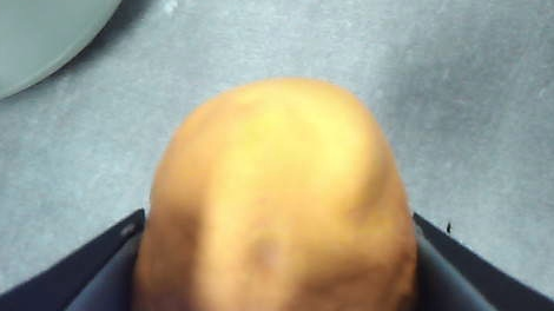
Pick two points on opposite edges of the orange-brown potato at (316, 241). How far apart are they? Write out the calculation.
Real span ≈ 5.6 cm
Opposite edges: (140, 241), (416, 241)
Apparent span = 416 - 140 = 276 px
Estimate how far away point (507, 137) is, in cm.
28.7
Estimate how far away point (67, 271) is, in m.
0.10
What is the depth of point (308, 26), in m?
0.31
